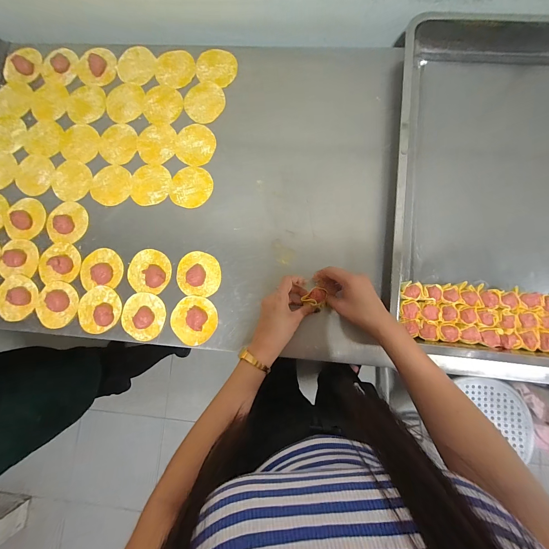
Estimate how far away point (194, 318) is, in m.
0.49
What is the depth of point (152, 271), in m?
0.51
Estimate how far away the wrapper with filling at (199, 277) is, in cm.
50.6
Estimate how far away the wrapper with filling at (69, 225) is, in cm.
53.8
